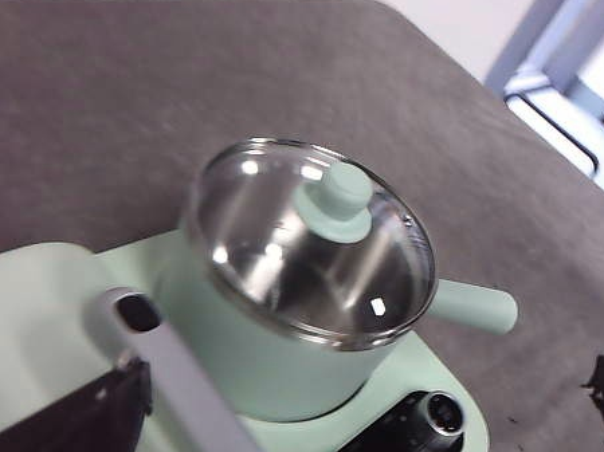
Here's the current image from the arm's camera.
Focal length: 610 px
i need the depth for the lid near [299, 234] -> about 34.5 centimetres
